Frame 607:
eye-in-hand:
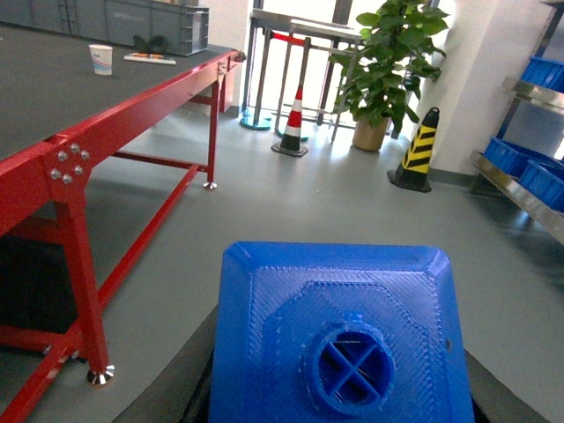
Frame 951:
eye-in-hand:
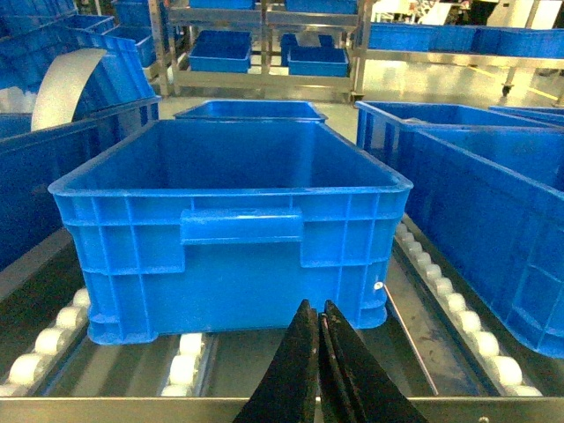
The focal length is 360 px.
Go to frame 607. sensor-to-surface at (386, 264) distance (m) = 0.067
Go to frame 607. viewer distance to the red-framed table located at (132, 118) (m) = 1.000
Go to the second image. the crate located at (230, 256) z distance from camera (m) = 0.320
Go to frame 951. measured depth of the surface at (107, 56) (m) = 0.811
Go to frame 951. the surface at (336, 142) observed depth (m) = 0.555
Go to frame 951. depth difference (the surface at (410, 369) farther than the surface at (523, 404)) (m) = 0.056
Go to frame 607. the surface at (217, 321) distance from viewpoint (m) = 0.068
